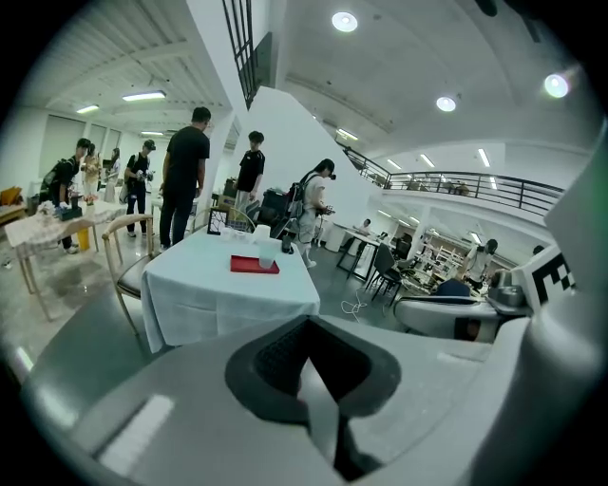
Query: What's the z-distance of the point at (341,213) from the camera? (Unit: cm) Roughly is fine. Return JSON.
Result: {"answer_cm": 370}
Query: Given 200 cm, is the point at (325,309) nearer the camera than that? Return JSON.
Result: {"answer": true}
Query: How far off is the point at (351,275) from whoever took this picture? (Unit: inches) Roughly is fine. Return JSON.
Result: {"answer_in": 100}
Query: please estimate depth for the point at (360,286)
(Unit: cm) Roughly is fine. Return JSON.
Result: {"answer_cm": 221}
